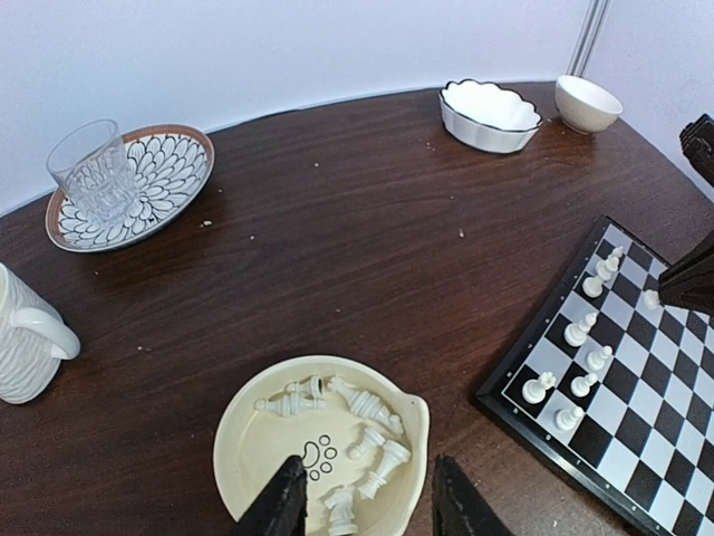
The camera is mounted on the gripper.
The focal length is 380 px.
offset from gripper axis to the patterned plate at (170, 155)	Left by 24.3 cm / up by 6.0 cm
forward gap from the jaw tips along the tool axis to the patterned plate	35.6 cm
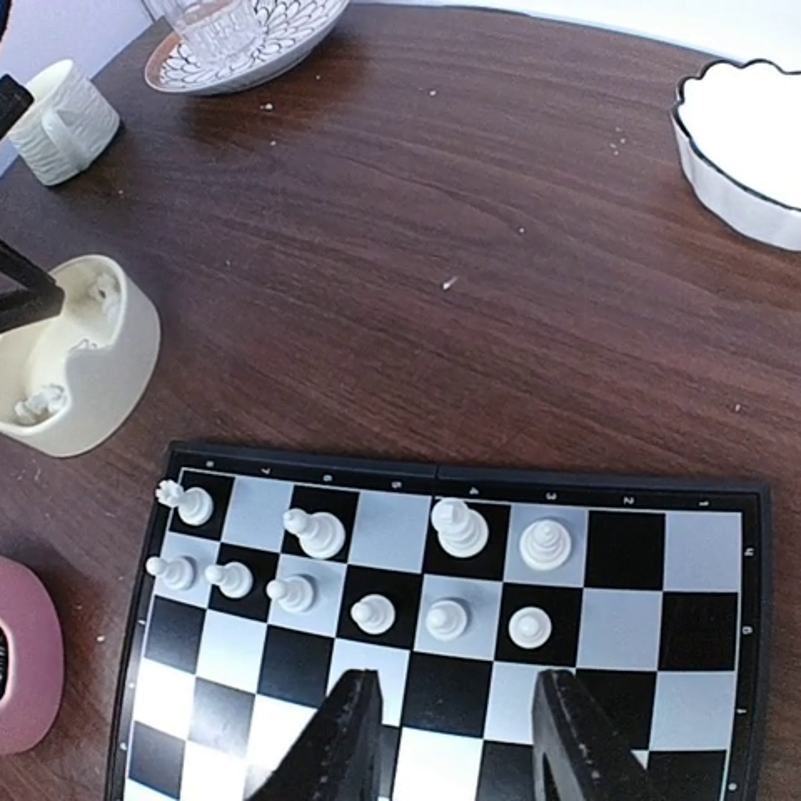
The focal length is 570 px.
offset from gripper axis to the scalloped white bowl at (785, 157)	Right by 20.9 cm / up by 10.8 cm
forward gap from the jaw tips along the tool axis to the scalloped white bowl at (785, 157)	26.3 cm
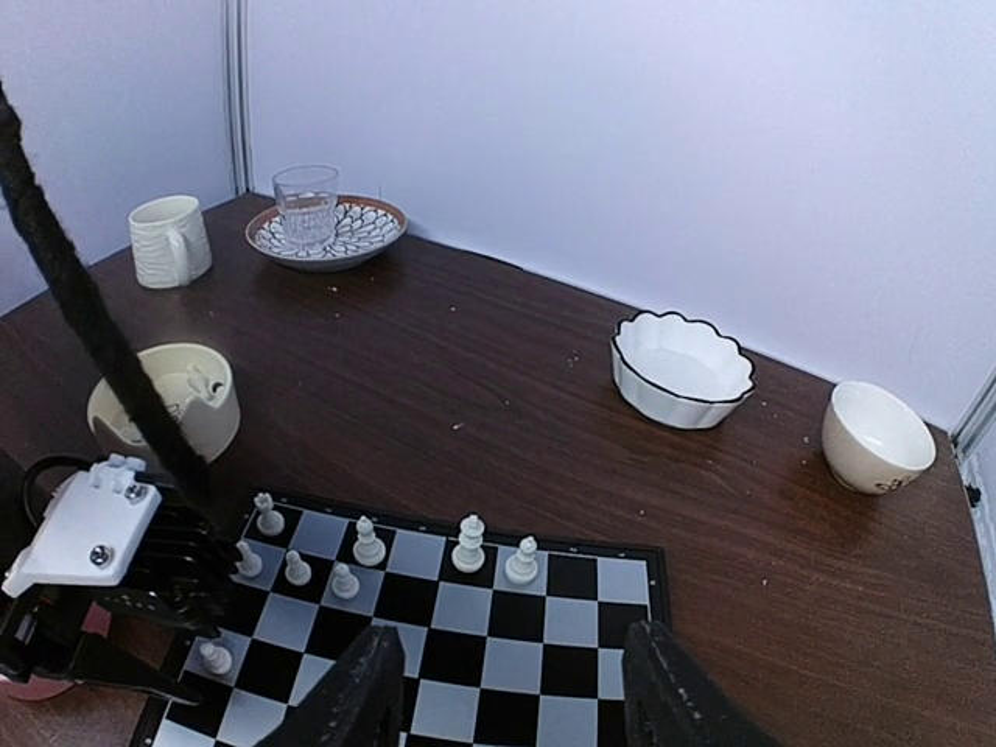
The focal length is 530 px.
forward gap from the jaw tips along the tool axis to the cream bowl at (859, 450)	24.5 cm
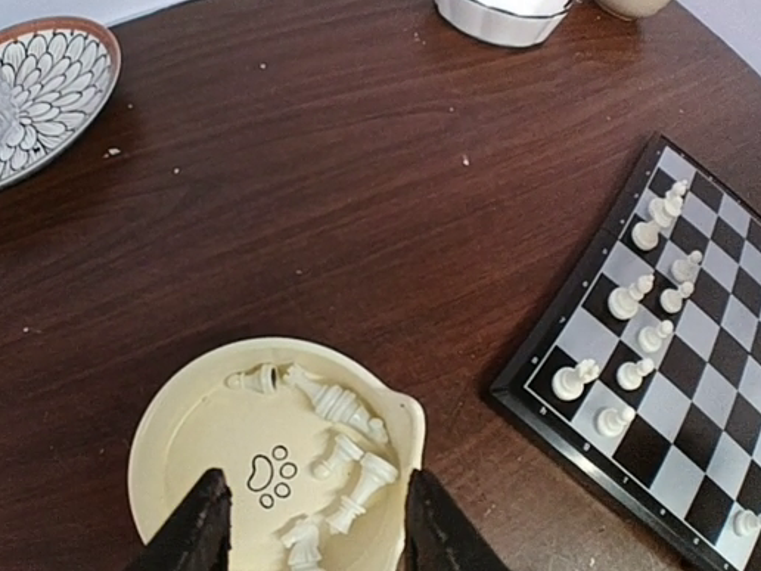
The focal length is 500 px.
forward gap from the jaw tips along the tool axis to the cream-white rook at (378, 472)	8.0 cm
